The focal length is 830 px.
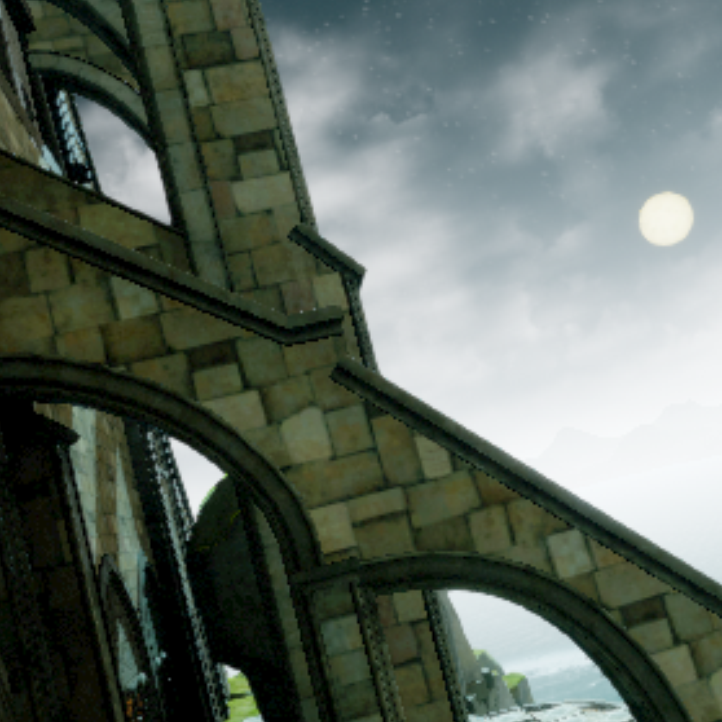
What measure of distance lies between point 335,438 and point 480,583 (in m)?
2.43

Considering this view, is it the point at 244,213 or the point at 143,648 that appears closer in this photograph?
the point at 244,213

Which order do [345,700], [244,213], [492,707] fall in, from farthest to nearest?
[492,707], [244,213], [345,700]

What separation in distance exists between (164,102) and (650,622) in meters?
11.4

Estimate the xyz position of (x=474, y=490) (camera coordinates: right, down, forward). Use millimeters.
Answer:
(1369, 1568, 9690)

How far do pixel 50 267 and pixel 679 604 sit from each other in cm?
840

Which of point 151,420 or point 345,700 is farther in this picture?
point 151,420

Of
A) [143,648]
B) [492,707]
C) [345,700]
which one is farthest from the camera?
[492,707]

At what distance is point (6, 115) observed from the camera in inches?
673

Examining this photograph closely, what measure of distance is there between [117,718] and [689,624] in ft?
22.1

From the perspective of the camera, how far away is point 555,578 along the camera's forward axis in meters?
9.54

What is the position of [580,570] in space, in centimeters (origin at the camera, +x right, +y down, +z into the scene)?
(264, 253, 960)

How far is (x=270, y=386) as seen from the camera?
31.9 feet

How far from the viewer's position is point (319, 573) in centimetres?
913

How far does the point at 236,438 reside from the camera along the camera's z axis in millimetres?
9531

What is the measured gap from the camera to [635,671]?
9447 millimetres

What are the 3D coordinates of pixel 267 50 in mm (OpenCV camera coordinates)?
(-1617, -5441, 15356)

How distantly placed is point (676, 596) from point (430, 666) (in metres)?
4.98

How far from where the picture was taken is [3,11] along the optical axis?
74.1 ft

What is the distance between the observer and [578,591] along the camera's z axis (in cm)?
954

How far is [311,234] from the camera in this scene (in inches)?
570

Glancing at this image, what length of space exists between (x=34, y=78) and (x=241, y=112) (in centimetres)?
1168
